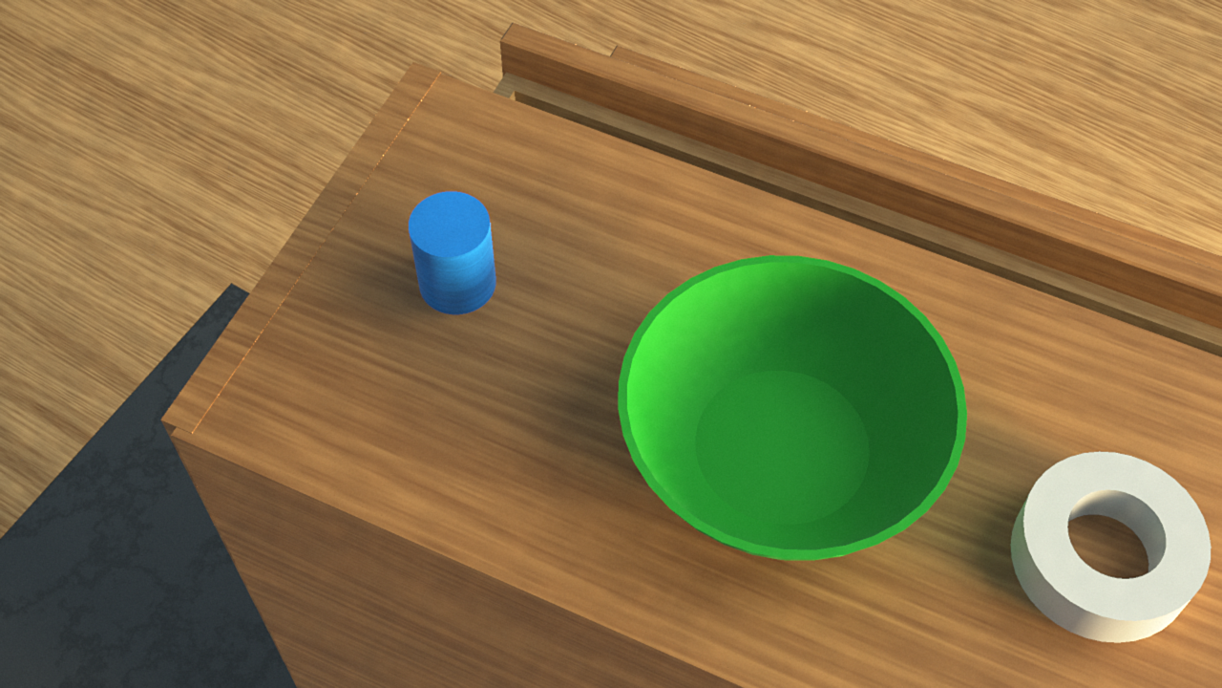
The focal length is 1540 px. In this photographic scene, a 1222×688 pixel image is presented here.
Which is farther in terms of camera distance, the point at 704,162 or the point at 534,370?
the point at 704,162

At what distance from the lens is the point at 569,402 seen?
55.1 cm

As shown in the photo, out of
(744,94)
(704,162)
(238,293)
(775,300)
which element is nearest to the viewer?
(775,300)

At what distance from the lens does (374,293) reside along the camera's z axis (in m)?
0.575

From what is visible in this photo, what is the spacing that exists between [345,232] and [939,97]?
6.704 feet

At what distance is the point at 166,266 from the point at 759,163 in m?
1.822

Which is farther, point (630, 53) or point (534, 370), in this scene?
point (630, 53)

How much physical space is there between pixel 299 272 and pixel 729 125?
0.190 metres

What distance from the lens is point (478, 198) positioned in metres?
0.599

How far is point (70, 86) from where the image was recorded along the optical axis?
2505 mm

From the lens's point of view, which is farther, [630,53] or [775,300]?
[630,53]

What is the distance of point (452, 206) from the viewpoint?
550mm

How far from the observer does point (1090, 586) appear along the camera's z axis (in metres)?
0.494

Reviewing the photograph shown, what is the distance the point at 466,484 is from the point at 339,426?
0.052 meters

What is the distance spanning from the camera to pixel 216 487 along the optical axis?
22.41 inches

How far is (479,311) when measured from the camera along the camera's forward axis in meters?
0.571

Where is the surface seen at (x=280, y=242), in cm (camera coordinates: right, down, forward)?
(-50.5, -15.5, 234.3)

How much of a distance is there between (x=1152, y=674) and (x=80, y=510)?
3.069ft

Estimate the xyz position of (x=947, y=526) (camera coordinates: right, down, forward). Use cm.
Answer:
(11.5, 6.2, 52.6)

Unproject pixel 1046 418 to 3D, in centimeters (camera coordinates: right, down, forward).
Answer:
(15.6, 2.6, 54.8)

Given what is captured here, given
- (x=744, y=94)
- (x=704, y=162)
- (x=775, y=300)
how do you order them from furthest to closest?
(x=744, y=94) → (x=704, y=162) → (x=775, y=300)

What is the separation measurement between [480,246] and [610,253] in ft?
0.205

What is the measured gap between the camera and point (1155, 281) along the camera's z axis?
1.982ft
